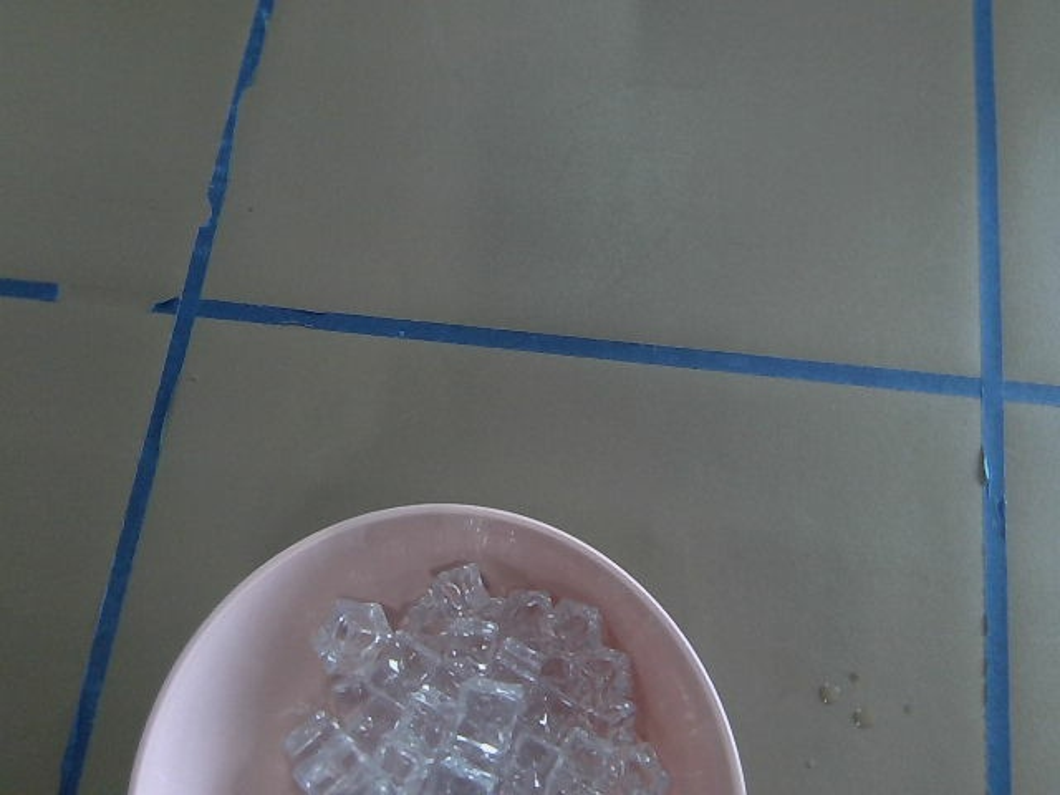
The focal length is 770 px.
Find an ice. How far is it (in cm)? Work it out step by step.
Location: (355, 630)
Edge pixels: (324, 666), (375, 603)
Span in pixels = sqrt((375 - 324)^2 + (666 - 603)^2) = 81 px
True span ≈ 3.2 cm
Distance from the camera = focal length * true span / span in pixels = 770 * 3.2 / 81 = 30.4 cm
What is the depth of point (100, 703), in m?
0.35
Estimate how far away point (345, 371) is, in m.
0.39
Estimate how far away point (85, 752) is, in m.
0.35
